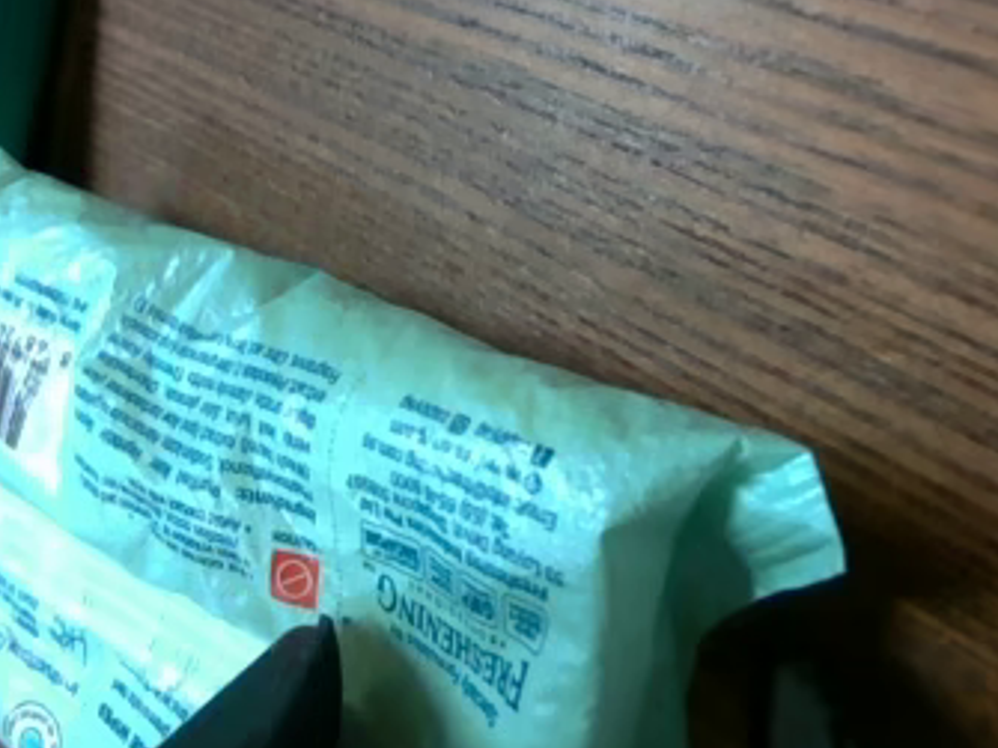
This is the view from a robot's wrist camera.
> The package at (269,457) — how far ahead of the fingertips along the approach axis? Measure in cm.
1.2 centimetres.
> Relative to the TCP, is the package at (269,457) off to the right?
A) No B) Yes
A) No
